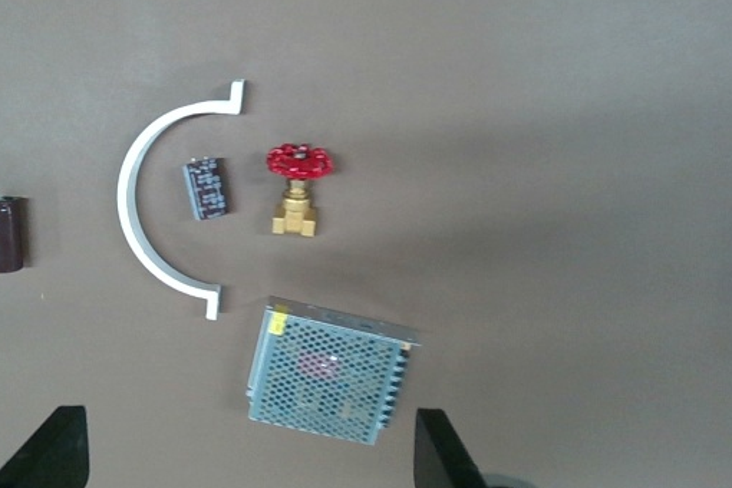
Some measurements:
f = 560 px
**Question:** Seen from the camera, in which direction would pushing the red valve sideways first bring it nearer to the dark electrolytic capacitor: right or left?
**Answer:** left

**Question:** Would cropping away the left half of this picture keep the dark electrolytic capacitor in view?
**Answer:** no

